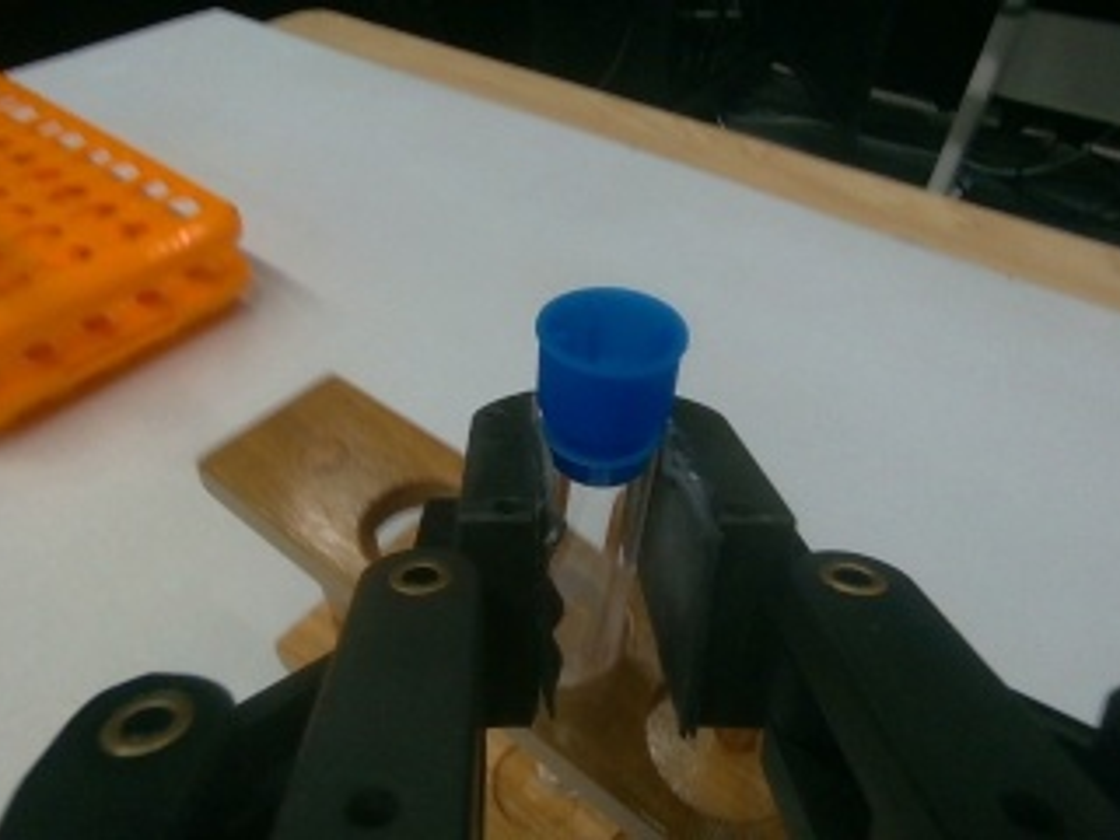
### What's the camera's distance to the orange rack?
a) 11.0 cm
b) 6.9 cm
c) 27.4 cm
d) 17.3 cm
c

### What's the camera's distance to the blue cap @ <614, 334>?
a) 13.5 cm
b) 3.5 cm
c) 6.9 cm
c

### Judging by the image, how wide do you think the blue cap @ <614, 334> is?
1.2 cm

